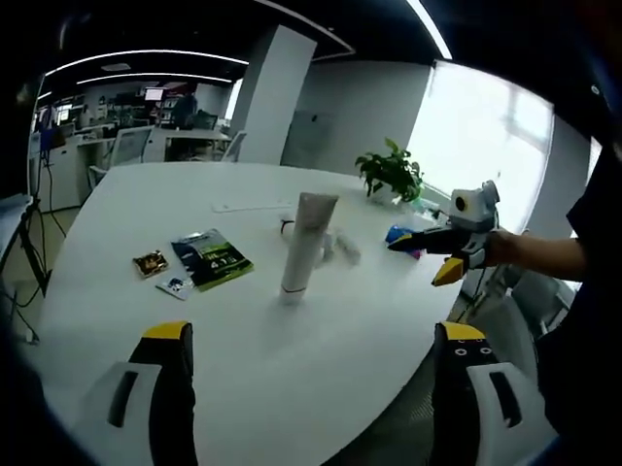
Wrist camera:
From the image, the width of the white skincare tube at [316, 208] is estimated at 42 mm.
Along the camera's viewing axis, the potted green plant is 994 mm out.
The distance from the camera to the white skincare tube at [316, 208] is 248 mm.
